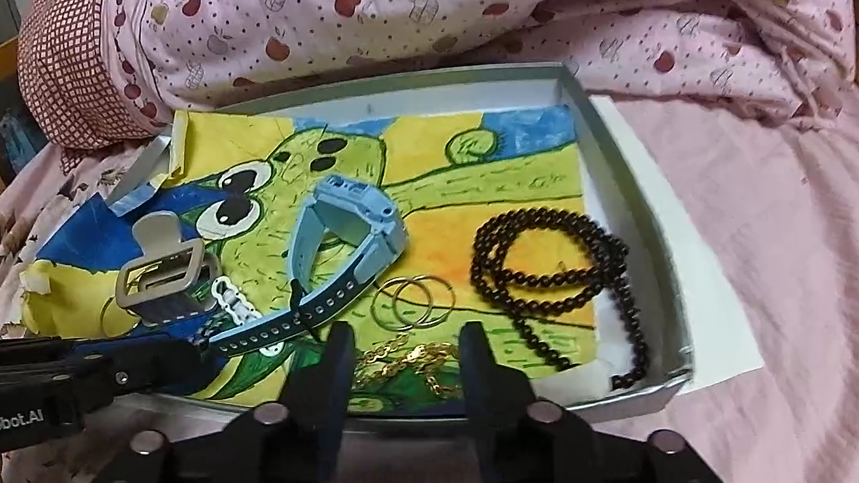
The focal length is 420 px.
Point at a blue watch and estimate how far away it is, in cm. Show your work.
Position in the image: (343, 206)
Edges: (270, 345), (379, 189)
Size in pixels = √((379 − 270)² + (345 − 189)²) = 190 px
True size ≈ 8.9 cm
Distance = focal length × true size / size in pixels = 420 × 8.9 / 190 = 19.7 cm
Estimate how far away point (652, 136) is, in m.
0.256
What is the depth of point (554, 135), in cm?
26.3
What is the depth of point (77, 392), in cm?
9.3
